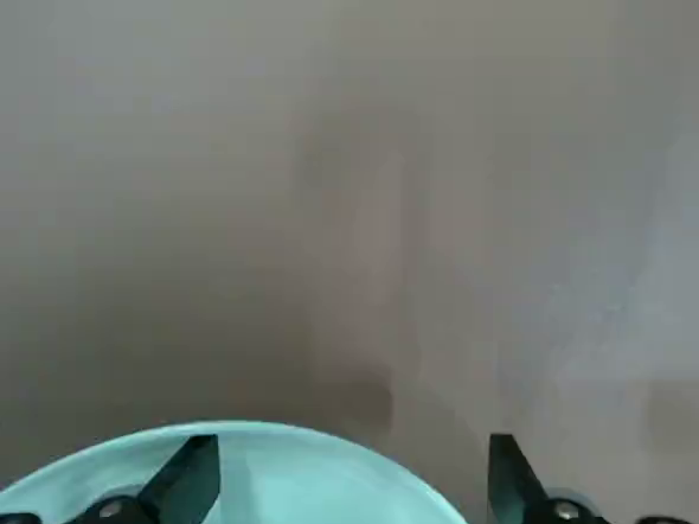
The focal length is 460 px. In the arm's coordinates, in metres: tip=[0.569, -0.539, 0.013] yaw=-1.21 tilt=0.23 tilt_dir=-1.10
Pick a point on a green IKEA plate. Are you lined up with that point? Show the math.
Green IKEA plate: at (297, 510)
Spot straight below the gripper: (356, 440)
Error right in the image ≈ -0.020 m
Error up in the image ≈ -0.022 m
Image right, in the arm's axes = (cos(yaw), sin(yaw)) = (cos(-1.21), sin(-1.21)) = (0.353, -0.936)
Image up, in the arm's axes = (-sin(yaw), cos(yaw)) = (0.936, 0.353)
Move = error right × image right + error up × image up = -0.020 × (0.353, -0.936) + (-0.022) × (0.936, 0.353) = (-0.028, 0.011) m
New position = tip + move = (0.569, -0.539) + (-0.028, 0.011) = (0.541, -0.528) m
Distance to move = √((-0.028)² + 0.011²) = 0.030 m
Lined up (within 0.02 m)? 0.030 ≥ 0.02, so no
